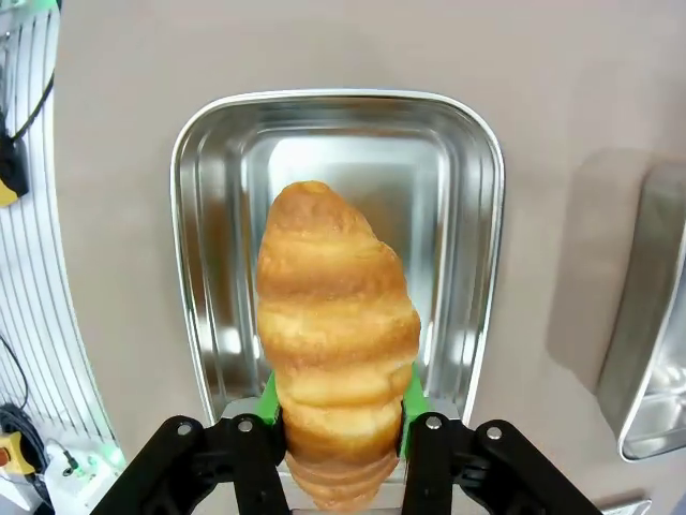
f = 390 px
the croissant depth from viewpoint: 10.0 cm
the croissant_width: 4.6 cm
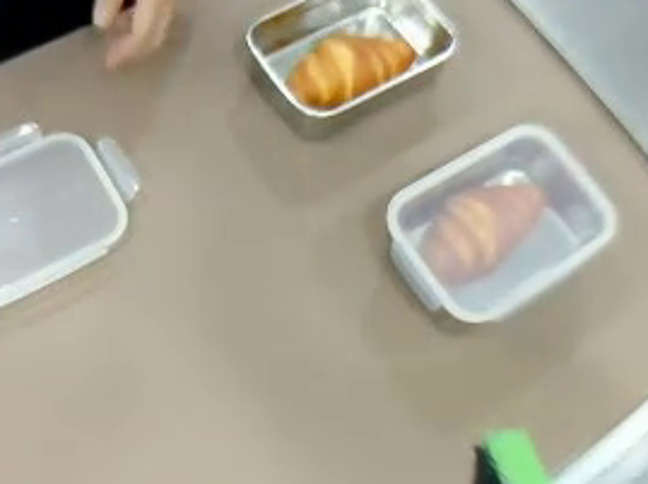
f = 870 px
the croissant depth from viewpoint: 79.9 cm
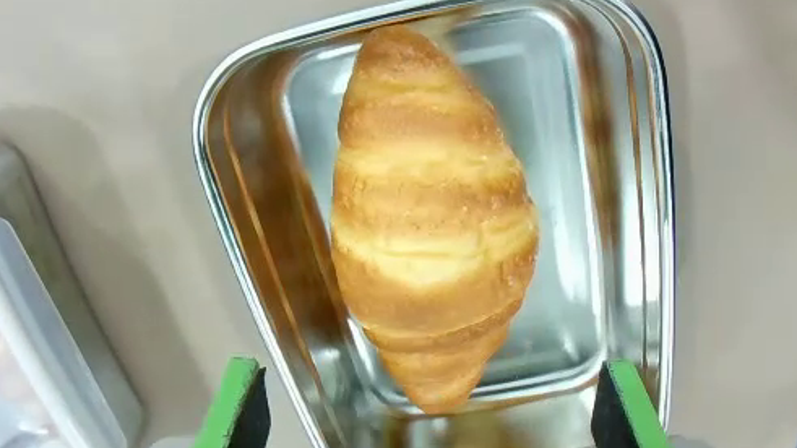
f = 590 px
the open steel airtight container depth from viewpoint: 19.7 cm
